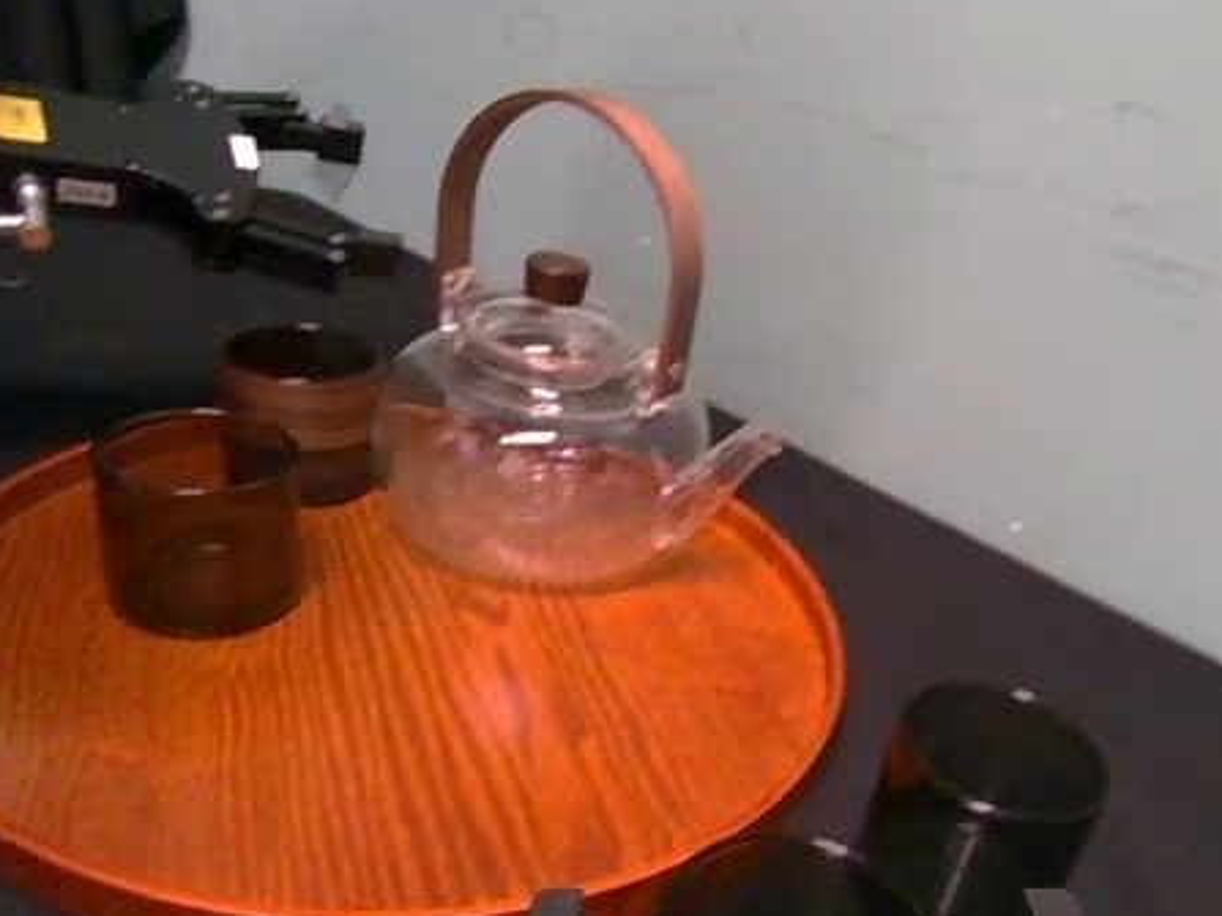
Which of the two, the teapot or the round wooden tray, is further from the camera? the teapot
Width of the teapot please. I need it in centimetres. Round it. approximately 14 cm
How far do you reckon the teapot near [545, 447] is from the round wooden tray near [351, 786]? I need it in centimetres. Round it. approximately 15 cm
